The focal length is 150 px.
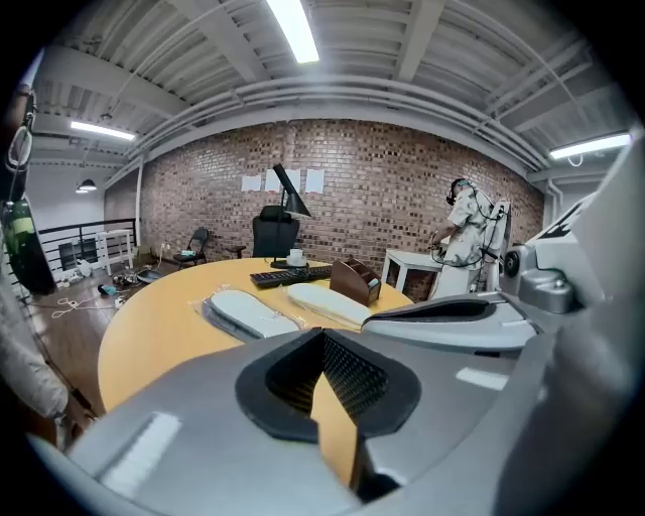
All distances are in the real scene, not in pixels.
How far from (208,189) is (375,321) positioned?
279.8cm

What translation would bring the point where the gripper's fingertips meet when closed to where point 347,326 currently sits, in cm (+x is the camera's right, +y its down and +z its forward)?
(5.8, 12.7, 25.0)

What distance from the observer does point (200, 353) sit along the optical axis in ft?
0.706

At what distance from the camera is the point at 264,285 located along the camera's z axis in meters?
0.513

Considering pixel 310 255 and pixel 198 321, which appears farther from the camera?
pixel 310 255

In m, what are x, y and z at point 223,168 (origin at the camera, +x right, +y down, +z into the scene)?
(-1.459, -1.287, 1.861)

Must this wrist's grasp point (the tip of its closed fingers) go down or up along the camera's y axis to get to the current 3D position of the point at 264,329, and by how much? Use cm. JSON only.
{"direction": "down", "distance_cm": 10.2}

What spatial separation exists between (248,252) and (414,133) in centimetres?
278.1

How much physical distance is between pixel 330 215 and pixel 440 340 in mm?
1835

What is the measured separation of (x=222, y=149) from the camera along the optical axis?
1.803 meters

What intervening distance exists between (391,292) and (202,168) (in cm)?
301.4

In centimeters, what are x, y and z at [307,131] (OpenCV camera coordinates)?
(-16.9, -158.9, 163.6)

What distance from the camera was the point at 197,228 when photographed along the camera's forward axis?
2.105 m

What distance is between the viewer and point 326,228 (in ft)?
6.086

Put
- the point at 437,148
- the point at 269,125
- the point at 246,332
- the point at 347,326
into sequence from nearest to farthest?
the point at 246,332 < the point at 347,326 < the point at 437,148 < the point at 269,125

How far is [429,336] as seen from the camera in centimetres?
6.6

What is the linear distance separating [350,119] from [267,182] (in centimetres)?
136.0

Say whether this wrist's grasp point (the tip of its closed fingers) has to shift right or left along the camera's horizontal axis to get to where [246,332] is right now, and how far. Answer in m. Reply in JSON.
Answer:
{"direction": "left", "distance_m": 0.167}

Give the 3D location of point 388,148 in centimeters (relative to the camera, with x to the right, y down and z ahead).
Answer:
(83.1, -131.0, 155.8)

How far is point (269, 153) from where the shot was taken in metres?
1.750

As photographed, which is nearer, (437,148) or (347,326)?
(347,326)

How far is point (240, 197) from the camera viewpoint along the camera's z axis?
75.39 inches

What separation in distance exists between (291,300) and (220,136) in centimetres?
282.3

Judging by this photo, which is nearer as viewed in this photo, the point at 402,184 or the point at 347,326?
the point at 347,326

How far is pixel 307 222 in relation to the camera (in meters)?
1.869

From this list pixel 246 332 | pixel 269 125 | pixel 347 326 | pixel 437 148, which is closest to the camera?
pixel 246 332

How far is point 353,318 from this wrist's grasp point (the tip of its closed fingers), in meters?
0.287
